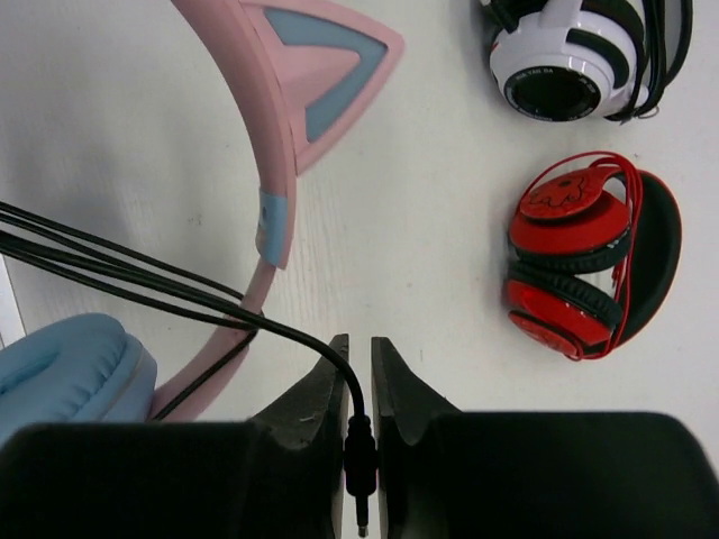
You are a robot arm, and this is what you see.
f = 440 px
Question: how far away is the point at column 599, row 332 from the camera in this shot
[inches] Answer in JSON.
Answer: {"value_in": 12.6}

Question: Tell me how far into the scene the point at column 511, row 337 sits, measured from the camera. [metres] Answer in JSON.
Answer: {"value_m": 0.398}

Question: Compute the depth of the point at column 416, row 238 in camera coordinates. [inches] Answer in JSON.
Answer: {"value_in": 13.9}

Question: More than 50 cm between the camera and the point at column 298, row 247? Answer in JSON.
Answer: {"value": false}

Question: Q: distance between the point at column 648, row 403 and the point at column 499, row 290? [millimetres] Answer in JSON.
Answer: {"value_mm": 243}

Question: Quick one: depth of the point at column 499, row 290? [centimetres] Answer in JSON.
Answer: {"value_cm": 38.6}

